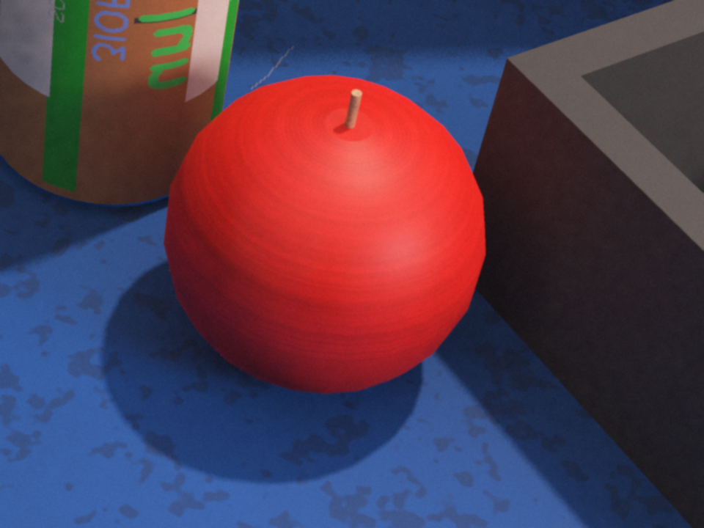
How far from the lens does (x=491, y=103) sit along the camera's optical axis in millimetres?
555

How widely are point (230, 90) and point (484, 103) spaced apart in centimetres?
8.1

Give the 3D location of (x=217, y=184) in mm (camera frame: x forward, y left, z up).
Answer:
(419, 32, 19)

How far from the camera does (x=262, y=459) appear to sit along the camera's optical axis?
443 mm

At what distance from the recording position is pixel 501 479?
45.2cm

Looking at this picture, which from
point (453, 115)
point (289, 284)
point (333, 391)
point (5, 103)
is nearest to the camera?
point (289, 284)

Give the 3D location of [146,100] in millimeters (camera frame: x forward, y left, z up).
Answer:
(464, 54, 43)

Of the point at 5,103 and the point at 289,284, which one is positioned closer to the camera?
the point at 289,284

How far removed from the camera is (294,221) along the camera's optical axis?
1.341 feet

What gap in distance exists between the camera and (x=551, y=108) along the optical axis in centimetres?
44.2

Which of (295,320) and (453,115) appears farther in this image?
(453,115)

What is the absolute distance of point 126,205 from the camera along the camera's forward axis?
49.1 centimetres

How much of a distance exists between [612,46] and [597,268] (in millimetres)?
60

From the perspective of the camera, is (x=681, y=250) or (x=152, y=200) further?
(x=152, y=200)

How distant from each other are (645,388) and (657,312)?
0.080ft

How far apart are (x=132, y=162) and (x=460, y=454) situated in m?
0.120

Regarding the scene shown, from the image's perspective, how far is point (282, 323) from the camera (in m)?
0.415

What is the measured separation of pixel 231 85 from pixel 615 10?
0.144 metres

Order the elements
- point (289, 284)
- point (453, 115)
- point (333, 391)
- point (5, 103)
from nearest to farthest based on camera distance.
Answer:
point (289, 284)
point (333, 391)
point (5, 103)
point (453, 115)

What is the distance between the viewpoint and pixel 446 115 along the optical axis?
1.795ft

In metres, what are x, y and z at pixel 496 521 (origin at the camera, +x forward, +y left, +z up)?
(0.442, -0.036, -0.065)

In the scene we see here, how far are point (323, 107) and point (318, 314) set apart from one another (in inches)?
2.02

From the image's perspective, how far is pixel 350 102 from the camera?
41.6 cm
